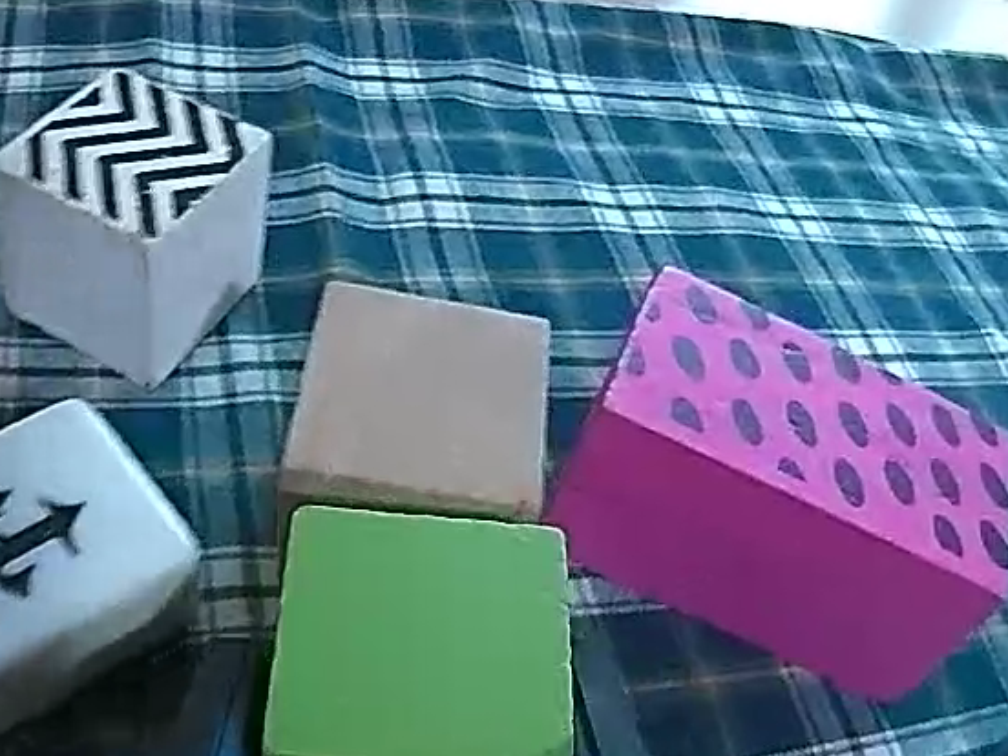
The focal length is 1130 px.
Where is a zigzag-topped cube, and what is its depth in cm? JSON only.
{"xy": [132, 210], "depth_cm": 14.6}
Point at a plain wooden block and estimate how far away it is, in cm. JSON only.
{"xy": [419, 420], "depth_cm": 13.2}
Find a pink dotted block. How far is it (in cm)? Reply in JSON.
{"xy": [789, 503], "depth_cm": 13.2}
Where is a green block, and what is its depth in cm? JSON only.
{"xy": [415, 676], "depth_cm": 10.6}
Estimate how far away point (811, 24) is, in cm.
29.3
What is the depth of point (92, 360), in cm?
16.6
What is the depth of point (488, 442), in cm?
13.1
